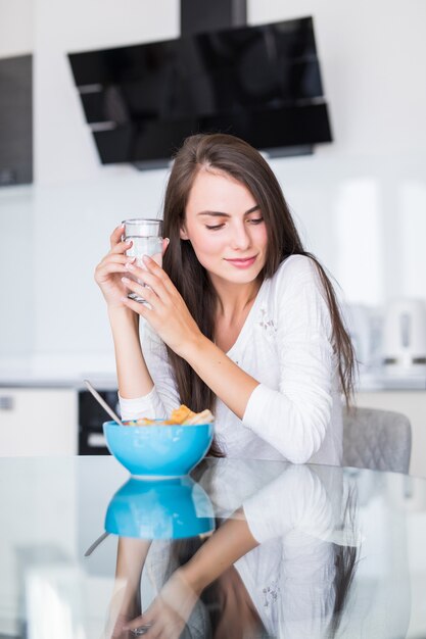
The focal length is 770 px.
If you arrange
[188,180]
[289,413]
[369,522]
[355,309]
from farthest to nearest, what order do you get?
1. [355,309]
2. [188,180]
3. [289,413]
4. [369,522]

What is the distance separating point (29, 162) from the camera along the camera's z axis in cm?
388

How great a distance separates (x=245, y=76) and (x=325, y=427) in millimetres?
2301

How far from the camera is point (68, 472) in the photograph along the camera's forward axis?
4.20 feet

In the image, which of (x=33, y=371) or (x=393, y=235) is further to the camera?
(x=33, y=371)

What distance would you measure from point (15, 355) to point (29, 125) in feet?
3.84

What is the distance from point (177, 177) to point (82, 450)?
184 cm

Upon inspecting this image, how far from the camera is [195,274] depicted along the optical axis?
1.69 m

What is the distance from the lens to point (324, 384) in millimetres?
1321

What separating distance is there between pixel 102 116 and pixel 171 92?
0.35 metres

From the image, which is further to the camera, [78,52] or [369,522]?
[78,52]

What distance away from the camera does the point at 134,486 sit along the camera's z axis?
1101mm

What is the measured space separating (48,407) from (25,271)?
0.99 metres

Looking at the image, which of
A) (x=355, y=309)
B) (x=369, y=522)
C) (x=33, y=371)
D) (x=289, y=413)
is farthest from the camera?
(x=33, y=371)

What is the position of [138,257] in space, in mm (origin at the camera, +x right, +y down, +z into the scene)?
(-128, -106, 1326)

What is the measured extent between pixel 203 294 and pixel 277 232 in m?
0.27

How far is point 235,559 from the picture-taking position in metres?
0.72

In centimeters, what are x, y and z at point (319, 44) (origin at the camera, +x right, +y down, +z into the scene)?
(46, -119, 333)

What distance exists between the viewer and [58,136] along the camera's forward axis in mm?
3807

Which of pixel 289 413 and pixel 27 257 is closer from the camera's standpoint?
pixel 289 413

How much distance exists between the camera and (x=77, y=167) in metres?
3.77

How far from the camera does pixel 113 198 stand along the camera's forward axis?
3.70 metres

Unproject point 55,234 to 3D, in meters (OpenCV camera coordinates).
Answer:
(-0.78, -0.42, 3.82)
